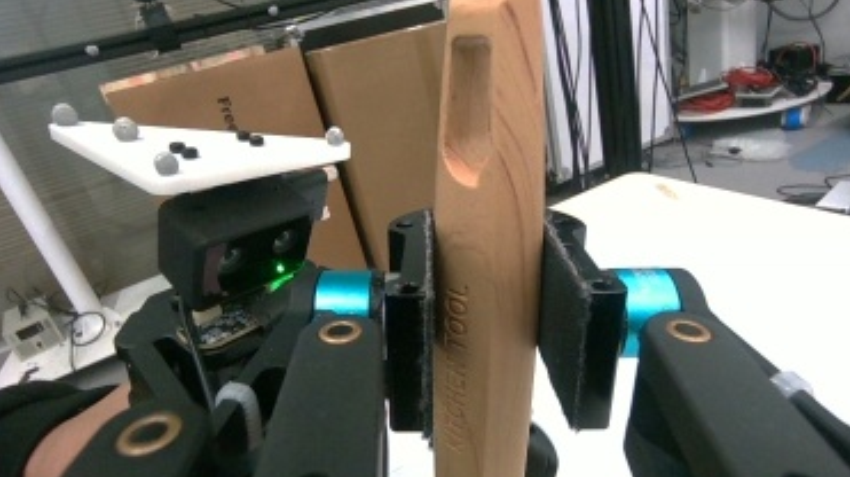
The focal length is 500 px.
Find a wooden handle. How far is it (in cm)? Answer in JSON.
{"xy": [489, 189], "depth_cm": 8.5}
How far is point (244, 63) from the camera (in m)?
1.675
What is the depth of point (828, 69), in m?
2.784
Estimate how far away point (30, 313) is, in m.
1.935
